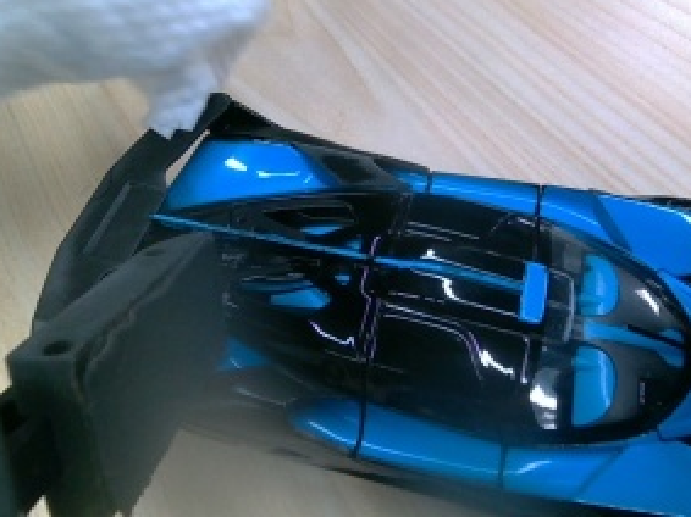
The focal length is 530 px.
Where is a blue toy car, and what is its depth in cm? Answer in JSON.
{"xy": [465, 310], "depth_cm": 8.9}
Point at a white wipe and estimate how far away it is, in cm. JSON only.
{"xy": [133, 6], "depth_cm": 9.1}
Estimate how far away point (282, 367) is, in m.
0.092
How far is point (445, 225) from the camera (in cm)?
9.9
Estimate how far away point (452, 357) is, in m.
0.087
